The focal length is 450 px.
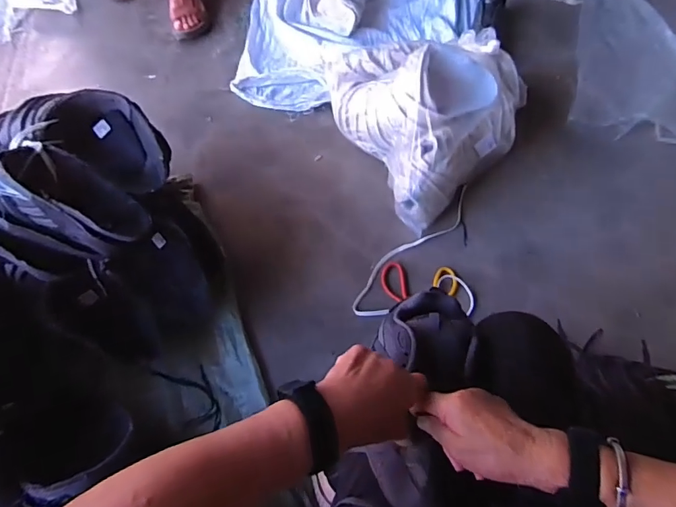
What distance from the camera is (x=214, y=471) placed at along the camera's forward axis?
0.311m

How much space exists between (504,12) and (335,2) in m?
0.558

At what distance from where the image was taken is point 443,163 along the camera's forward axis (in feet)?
3.250

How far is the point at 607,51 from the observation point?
1339 millimetres

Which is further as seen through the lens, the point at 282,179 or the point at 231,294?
the point at 282,179

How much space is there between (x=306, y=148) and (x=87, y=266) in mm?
605

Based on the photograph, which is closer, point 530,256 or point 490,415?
point 490,415

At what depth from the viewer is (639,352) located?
930 mm

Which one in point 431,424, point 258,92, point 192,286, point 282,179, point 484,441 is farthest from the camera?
point 258,92

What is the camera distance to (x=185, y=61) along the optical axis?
143.7 centimetres

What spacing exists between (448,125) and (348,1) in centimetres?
69.9

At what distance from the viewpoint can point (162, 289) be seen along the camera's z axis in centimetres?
94.4

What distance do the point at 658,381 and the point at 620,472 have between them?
23.91 inches

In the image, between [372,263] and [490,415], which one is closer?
[490,415]

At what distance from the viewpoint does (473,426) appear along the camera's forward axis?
1.245ft

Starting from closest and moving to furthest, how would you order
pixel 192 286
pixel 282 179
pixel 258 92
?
pixel 192 286, pixel 282 179, pixel 258 92

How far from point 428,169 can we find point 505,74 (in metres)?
0.366

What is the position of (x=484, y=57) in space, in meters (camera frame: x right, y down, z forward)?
(0.354, -0.473, 1.065)

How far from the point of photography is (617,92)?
49.80 inches

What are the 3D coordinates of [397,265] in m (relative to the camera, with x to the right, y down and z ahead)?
(0.138, 0.028, 1.025)

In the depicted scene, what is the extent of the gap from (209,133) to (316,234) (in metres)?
0.450

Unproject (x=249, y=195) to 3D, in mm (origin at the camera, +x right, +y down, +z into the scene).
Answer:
(-222, -149, 1177)

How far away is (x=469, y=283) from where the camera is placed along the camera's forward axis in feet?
3.286
